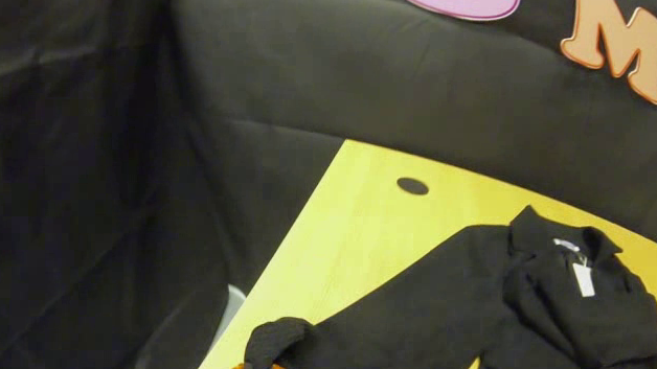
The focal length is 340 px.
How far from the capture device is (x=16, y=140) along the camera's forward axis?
0.871 ft

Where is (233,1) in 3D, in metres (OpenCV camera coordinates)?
(-0.174, -0.457, 0.593)

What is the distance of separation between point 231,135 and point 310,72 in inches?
9.74

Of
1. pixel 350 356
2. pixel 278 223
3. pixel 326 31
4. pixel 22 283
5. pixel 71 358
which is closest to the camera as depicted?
pixel 350 356

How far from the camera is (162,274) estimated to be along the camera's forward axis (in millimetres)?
691

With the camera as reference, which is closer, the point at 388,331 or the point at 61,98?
the point at 388,331

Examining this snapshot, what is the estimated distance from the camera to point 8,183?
26.0cm

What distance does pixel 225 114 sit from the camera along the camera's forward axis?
0.714 m

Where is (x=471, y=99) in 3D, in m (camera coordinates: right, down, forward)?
(0.290, -0.197, 0.602)

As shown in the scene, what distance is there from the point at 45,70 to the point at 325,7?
51.1 centimetres

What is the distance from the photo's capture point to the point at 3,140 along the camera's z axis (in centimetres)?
24.6

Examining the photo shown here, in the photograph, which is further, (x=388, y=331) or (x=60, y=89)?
(x=60, y=89)

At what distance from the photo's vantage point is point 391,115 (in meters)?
0.655

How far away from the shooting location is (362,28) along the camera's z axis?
0.588 m

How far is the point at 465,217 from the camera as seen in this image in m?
0.453

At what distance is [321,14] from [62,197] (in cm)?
59.4

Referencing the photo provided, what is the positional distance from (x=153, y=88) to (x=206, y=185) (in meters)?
0.326

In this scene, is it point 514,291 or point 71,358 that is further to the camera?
point 71,358

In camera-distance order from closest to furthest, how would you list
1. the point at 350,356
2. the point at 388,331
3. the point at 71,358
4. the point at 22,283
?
the point at 350,356 < the point at 388,331 < the point at 22,283 < the point at 71,358

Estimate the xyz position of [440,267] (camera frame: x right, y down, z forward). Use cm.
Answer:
(12.3, 9.5, 33.1)

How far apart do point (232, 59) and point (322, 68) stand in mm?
195

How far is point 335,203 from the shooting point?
0.428 m

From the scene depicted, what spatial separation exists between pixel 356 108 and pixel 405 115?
0.100 meters
